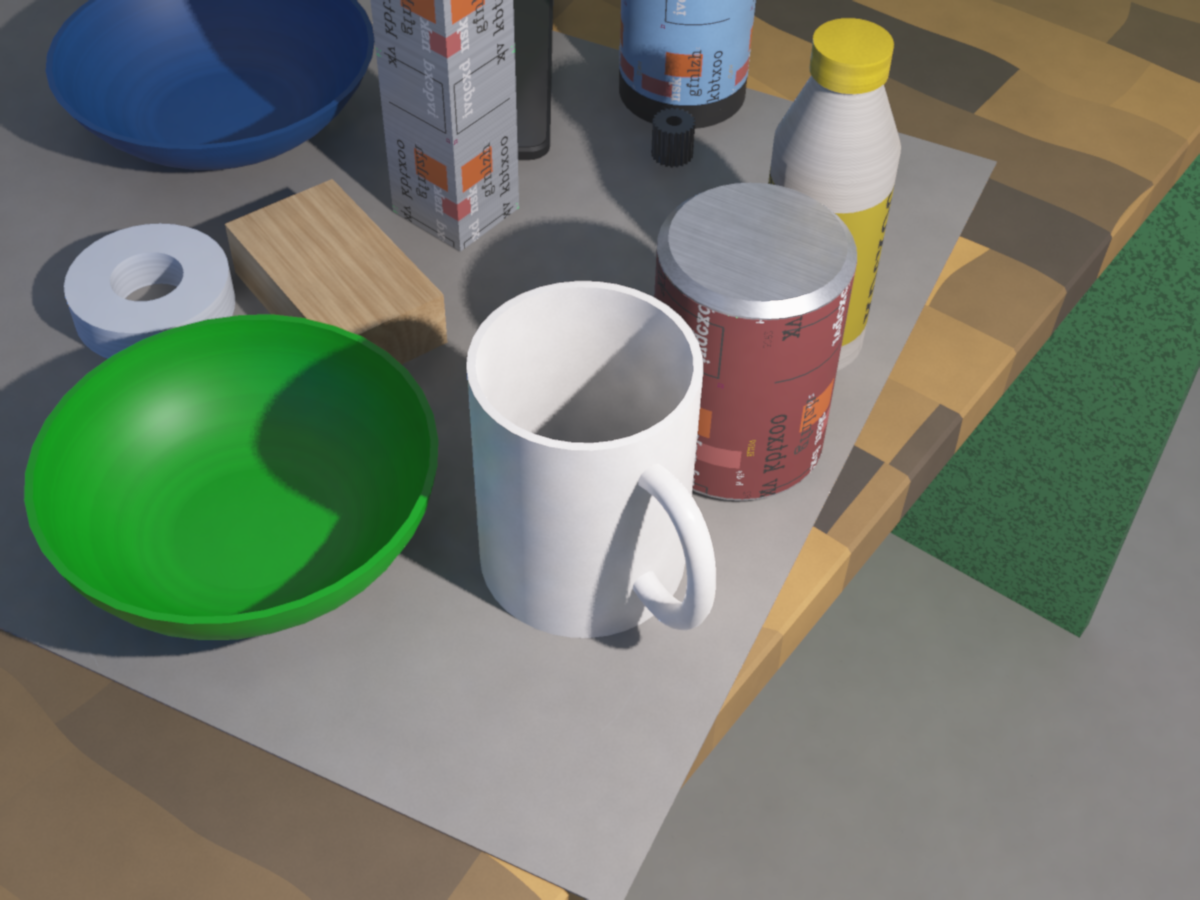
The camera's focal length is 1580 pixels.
Depth of the can at pixel (758, 329) from the viewer? I need it in cm. -> around 56.5 centimetres
Okay, how far behind the mug at pixel (589, 502) does point (589, 274) sit? I need it in cm. -> around 19.4 centimetres
What's the depth to the gear at pixel (673, 137)? I need it in cm. -> around 76.8 centimetres
How distant is the can at pixel (758, 329) from point (547, 521)? I need it in cm. -> around 10.2 centimetres
What's the depth to point (799, 75)? I need it in cm. -> around 83.7 centimetres
Say the depth of point (547, 521). I need it in cm. -> around 54.7 centimetres
